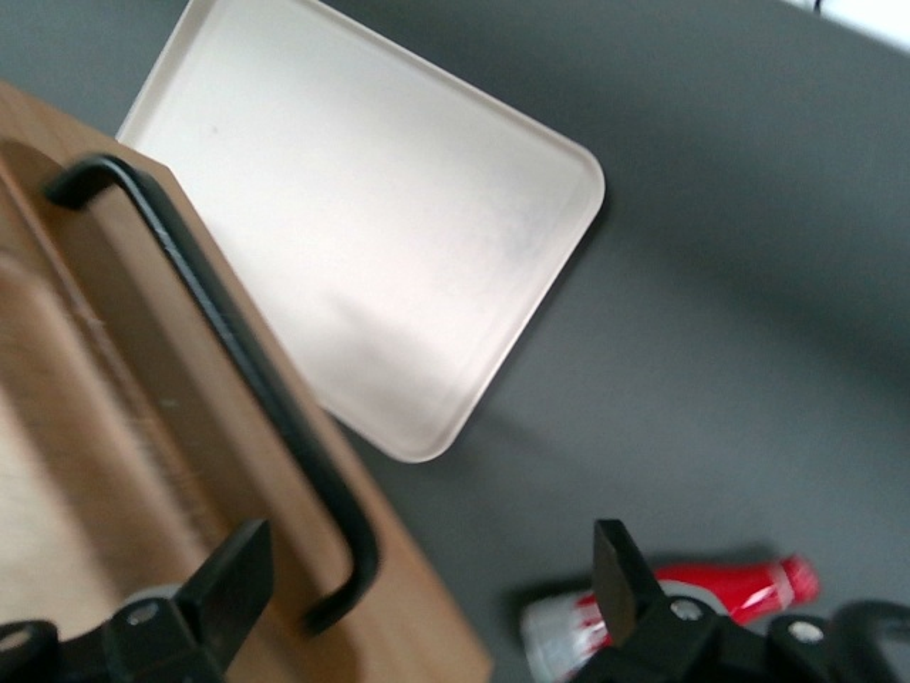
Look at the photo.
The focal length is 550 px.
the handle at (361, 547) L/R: Left.
